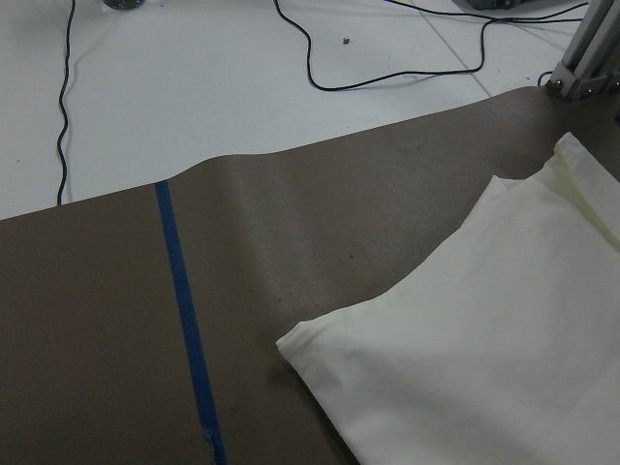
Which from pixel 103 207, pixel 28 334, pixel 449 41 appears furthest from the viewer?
pixel 449 41

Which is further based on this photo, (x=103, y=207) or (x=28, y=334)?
(x=103, y=207)

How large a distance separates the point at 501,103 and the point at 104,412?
404mm

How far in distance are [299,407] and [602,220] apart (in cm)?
26.7

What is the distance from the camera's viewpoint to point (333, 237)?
1.103 feet

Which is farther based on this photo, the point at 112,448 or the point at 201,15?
the point at 201,15

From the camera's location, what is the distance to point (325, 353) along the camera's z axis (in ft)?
0.94

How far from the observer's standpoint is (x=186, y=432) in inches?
10.34

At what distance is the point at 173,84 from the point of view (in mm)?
595

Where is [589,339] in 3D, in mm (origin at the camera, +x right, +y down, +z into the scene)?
(182, 68, 292)

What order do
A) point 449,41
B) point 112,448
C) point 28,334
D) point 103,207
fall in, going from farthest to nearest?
point 449,41 → point 103,207 → point 28,334 → point 112,448

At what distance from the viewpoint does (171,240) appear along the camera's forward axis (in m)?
0.33

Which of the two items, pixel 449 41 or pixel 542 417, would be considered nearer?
pixel 542 417

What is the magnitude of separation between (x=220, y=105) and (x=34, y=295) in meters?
0.34

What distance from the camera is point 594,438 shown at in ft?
0.85

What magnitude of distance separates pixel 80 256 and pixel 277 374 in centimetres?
16.9

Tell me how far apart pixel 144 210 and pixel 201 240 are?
0.06 meters

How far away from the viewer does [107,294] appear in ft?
1.02

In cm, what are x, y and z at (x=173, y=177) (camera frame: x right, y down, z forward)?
(-11.1, -4.7, 36.7)

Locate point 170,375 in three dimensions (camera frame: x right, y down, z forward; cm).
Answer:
(-8.7, 8.7, 28.1)

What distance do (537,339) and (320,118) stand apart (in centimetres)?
36.6

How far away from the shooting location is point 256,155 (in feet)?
1.25

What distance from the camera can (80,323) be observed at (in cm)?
29.9
